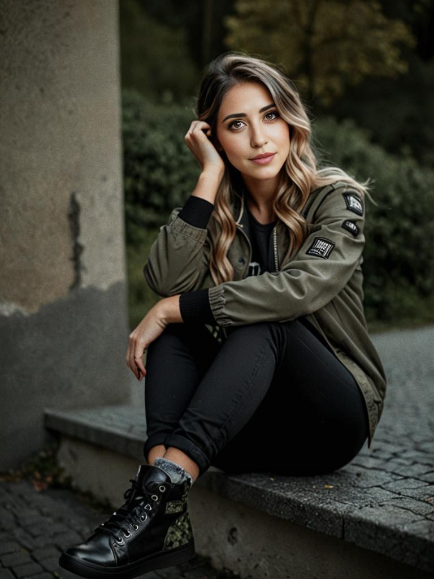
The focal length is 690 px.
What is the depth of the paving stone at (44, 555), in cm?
285.2
